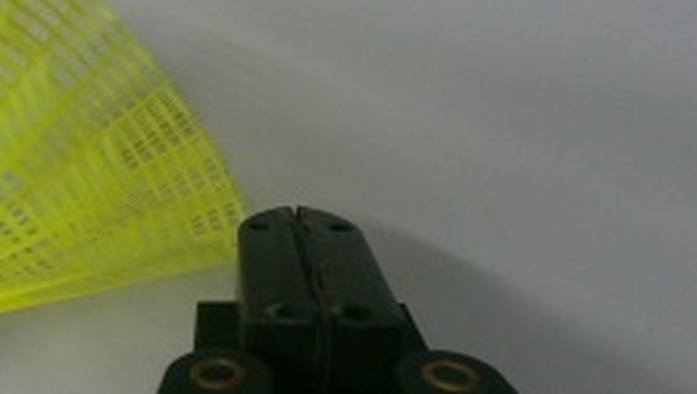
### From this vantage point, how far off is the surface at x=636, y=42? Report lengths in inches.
About 5.4 in

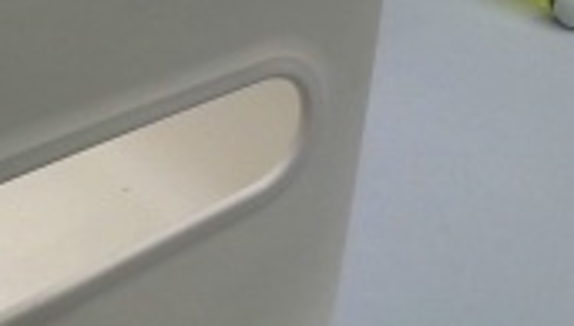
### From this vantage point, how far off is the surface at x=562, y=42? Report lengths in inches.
About 16.8 in

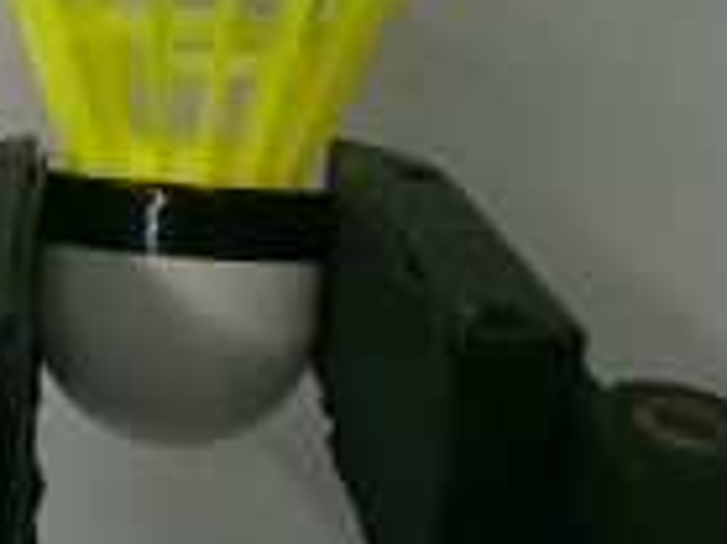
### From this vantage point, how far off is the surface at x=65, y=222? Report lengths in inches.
About 3.4 in

